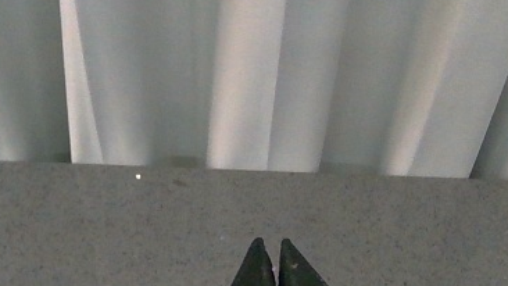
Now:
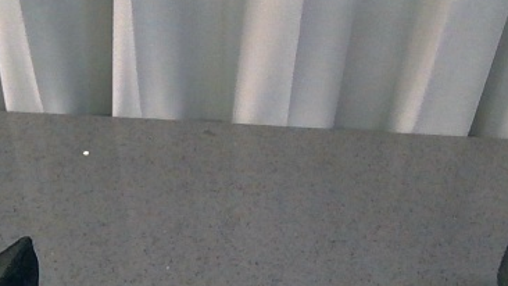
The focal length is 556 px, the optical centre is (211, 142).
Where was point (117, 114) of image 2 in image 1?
[76, 161]
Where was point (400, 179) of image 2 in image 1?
[393, 240]
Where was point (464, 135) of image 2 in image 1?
[465, 177]
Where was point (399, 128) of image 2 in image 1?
[392, 170]
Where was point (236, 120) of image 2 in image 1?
[210, 164]
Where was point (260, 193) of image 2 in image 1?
[233, 264]
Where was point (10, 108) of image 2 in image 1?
out of view
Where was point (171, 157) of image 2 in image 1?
[134, 217]
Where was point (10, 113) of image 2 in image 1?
out of view
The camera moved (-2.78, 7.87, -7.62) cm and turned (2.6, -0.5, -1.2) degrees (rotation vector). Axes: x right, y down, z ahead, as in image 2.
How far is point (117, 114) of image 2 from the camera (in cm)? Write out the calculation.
Match in image 1: (76, 161)
Lens distortion: small
With the camera's turn undone = (76, 161) rotated by (-2.6, 0.5, 1.2) degrees = (80, 183)
Disparity in y = 183 - 114 = 69 px
Pixels from centre = 183 - 142 = 41 px
Depth = (focal length * move down - pixels from centre * move ahead) / disparity = (556 * 7.87 - 41 * (-7.62)) / 69 = (4375.72 - (-312.42)) / 69 = 4688.14 / 69 = 67.9 cm
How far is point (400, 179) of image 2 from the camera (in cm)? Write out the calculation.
Match in image 1: (393, 240)
Lens distortion: small
With the camera's turn undone = (393, 240) rotated by (-2.6, 0.5, 1.2) degrees = (398, 270)
Disparity in y = 270 - 179 = 91 px
Pixels from centre = 270 - 142 = 128 px
Depth = (focal length * move down - pixels from centre * move ahead) / disparity = (556 * 7.87 - 128 * (-7.62)) / 91 = (4375.72 - (-975.36)) / 91 = 5351.08 / 91 = 58.8 cm
